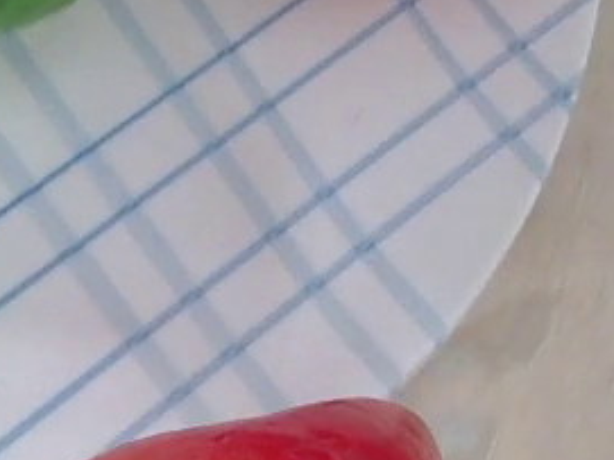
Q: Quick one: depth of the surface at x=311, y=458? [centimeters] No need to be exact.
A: 8 centimeters.
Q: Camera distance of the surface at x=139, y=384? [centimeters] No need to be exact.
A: 15 centimeters.
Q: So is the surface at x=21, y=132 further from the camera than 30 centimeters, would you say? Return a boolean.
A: False
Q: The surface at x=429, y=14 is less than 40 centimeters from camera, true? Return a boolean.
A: True
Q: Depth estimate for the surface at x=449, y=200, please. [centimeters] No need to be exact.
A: 17 centimeters.
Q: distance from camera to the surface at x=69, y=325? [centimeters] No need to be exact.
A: 15 centimeters.
